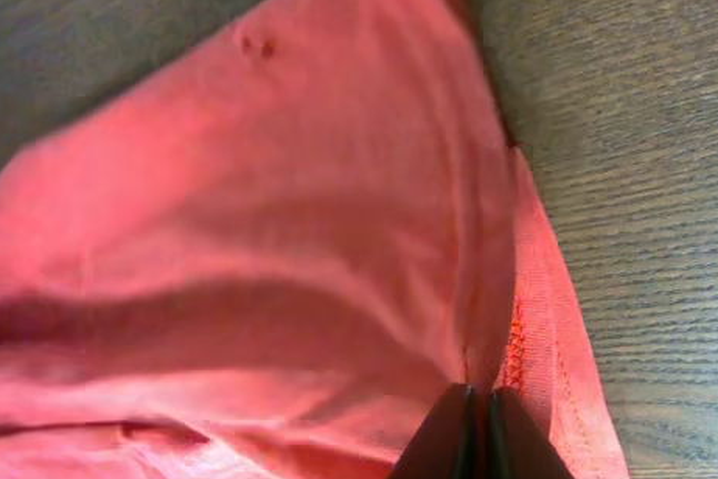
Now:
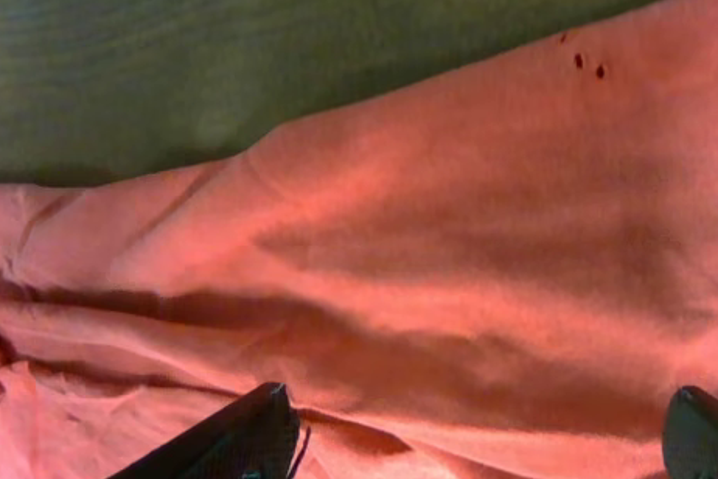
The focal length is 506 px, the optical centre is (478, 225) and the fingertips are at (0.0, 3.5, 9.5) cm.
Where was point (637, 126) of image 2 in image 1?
[314, 94]
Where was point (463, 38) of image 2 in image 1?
[170, 36]
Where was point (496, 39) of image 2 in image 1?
[195, 33]
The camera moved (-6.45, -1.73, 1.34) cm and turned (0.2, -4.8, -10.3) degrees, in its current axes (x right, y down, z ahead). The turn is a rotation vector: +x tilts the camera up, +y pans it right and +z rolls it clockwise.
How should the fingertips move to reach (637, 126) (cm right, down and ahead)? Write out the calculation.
In image 1: (314, 94)
Lens distortion: small
Without the rotation = (314, 94) rotated by (-0.2, 4.8, 10.3) degrees = (385, 76)
Parallax in x = 385 - 637 = -252 px
Pixels from centre = 385 - 478 = -93 px
Depth = (focal length × move right - pixels from centre × move ahead) / parallax = (506 × (-6.45) - (-93) × 1.34) / (-252) = (-3263.7 - (-124.62)) / (-252) = -3139.08 / (-252) = 12.5 cm
Right of the camera = (x - centre x) × depth / focal length = (637 - 478) × 12.5 / 506 = 3.9 cm
Down from the camera = (y - centre y) × depth / focal length = (126 - 225) × 12.5 / 506 = -2.4 cm
From the fingertips = (right, down, depth) - fingertips = (3.9, -2.4, 12.5) - (0.0, 3.5, 9.5) = (3.9, -5.9, 3.0) cm
If I closed now, would that point be between the fingertips? no
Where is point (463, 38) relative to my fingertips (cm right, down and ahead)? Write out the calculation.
In image 1: (170, 36)
Lens distortion: small
Without the rotation = (170, 36) rotated by (-0.2, 4.8, 10.3) degrees = (262, 0)
Parallax in x = 262 - 463 = -201 px
Pixels from centre = 262 - 478 = -216 px
Depth = (focal length × move right - pixels from centre × move ahead) / parallax = (506 × (-6.45) - (-216) × 1.34) / (-201) = (-3263.7 - (-289.44)) / (-201) = -2974.26 / (-201) = 14.8 cm
Right of the camera = (x - centre x) × depth / focal length = (463 - 478) × 14.8 / 506 = -0.4 cm
Down from the camera = (y - centre y) × depth / focal length = (38 - 225) × 14.8 / 506 = -5.5 cm
From the fingertips = (right, down, depth) - fingertips = (-0.4, -5.5, 14.8) - (0.0, 3.5, 9.5) = (-0.4, -9.0, 5.3) cm
If I closed now, would that point be between the fingertips? no
